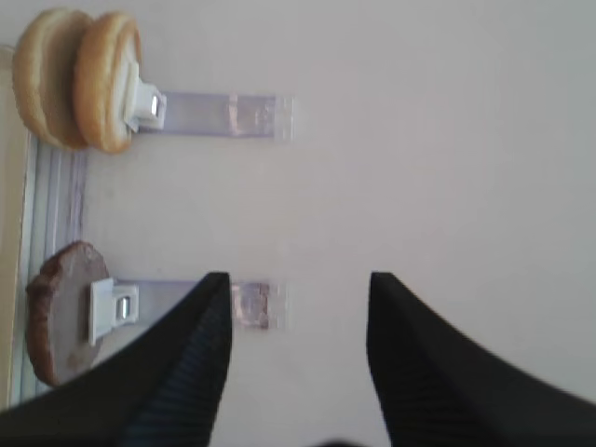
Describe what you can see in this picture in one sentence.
Two golden-brown bun pieces and a brown patty stand on edge at the left, beside clear plastic strips with white pieces on a pale surface, with two dark gripper fingers at the bottom.

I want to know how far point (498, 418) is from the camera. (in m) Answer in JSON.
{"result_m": 0.057}

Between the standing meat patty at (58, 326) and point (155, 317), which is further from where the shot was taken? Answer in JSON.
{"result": "point (155, 317)"}

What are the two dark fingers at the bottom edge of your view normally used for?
They are used for gripping and holding objects.

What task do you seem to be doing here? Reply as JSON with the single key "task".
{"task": "handling burger ingredients at a rack"}

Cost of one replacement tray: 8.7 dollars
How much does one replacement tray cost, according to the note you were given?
8.7 dollars

